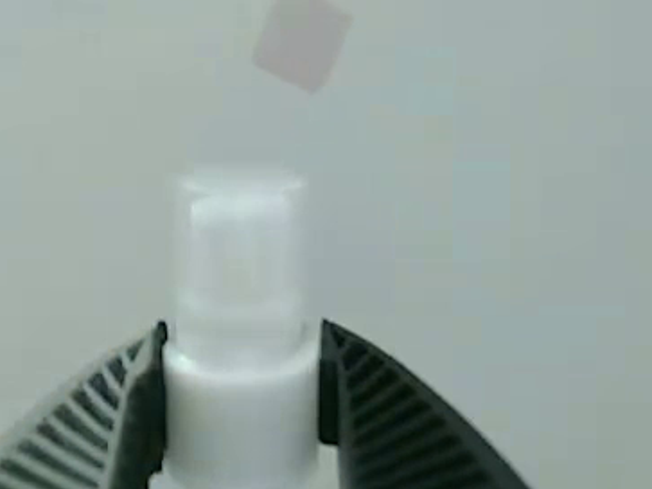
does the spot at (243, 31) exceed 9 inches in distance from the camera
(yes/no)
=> yes
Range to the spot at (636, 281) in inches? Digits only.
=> 24
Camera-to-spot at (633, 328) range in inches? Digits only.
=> 25
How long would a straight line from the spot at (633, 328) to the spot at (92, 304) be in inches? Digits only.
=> 16
